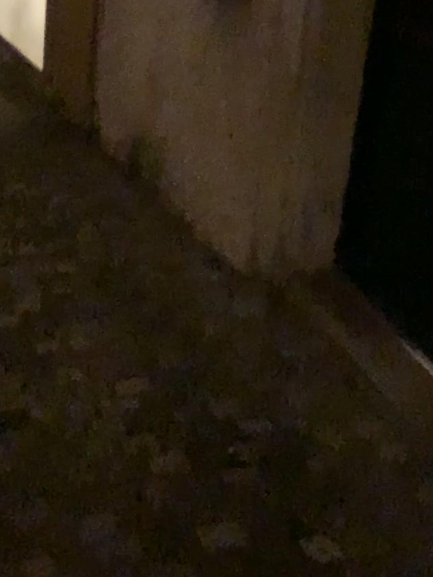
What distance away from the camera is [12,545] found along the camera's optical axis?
2.17 metres

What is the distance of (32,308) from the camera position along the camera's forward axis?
327 cm

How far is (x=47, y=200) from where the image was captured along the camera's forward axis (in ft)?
14.1

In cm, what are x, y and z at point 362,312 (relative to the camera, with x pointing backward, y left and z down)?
(-321, -42, 7)

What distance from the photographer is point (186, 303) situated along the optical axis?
338 cm

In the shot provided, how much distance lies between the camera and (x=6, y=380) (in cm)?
282

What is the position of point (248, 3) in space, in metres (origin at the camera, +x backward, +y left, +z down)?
(-3.28, -0.10, -0.86)

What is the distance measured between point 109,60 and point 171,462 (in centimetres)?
277

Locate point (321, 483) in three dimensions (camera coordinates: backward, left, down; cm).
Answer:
(-244, -22, 42)

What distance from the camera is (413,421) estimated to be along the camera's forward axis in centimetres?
269

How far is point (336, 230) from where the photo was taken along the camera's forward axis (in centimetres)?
341

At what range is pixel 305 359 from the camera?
302 centimetres

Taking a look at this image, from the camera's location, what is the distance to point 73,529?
2224 mm
